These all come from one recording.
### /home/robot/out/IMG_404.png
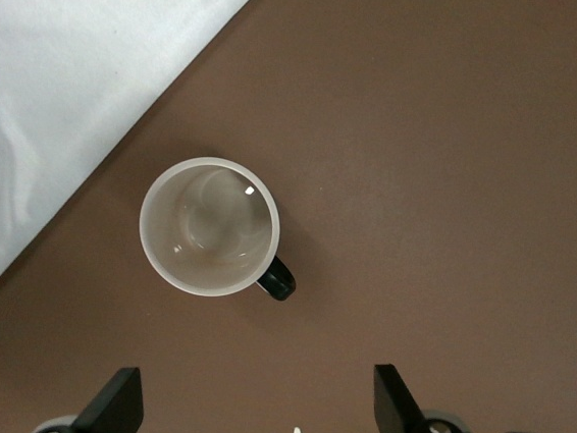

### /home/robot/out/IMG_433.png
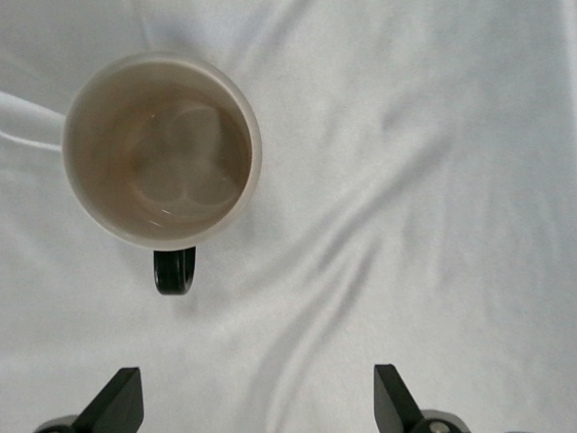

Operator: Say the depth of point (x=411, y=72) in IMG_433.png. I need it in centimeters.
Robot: 27.8 cm
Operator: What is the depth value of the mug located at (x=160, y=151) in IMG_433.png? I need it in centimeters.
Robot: 25.7 cm
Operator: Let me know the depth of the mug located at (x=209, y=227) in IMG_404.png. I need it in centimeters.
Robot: 35.1 cm
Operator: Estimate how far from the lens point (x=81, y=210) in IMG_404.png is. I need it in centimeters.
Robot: 34.9 cm
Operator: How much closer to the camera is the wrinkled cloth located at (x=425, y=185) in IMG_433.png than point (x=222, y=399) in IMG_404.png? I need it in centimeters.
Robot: 8.0 cm
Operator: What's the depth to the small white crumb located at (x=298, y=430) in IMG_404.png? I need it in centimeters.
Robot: 36.9 cm
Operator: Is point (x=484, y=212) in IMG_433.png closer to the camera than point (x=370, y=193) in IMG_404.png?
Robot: yes
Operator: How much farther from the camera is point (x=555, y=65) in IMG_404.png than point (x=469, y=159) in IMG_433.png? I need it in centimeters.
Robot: 5.2 cm
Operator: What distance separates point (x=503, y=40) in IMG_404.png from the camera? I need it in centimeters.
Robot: 33.8 cm
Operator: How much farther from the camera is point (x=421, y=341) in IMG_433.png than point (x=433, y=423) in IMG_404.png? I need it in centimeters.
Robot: 19.0 cm
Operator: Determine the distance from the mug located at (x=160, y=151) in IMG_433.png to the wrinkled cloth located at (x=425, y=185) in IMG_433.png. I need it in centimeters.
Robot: 18.6 cm
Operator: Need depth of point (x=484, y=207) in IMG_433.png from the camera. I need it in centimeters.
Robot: 29.3 cm
